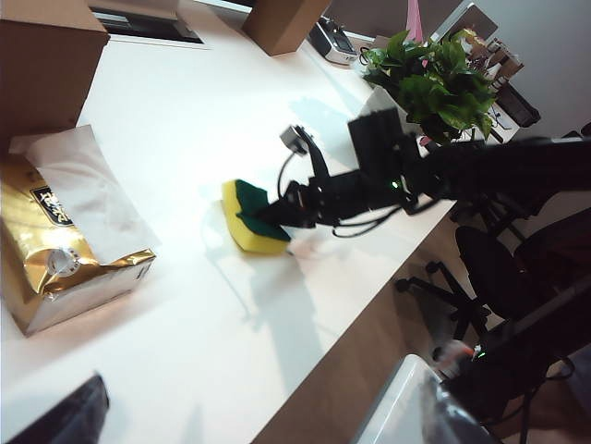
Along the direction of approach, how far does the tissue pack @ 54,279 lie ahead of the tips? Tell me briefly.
Close to 17.8 centimeters.
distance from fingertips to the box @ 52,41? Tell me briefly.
31.1 centimeters away.
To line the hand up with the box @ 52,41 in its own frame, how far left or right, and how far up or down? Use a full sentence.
It's 17.1 centimeters left and 4.8 centimeters up in the gripper's frame.
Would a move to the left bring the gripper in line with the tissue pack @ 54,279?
Yes.
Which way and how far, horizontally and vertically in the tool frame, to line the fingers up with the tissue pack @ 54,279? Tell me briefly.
Move the gripper 17.1 centimeters left and 10.2 centimeters down.
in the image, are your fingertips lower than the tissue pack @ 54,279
Yes.
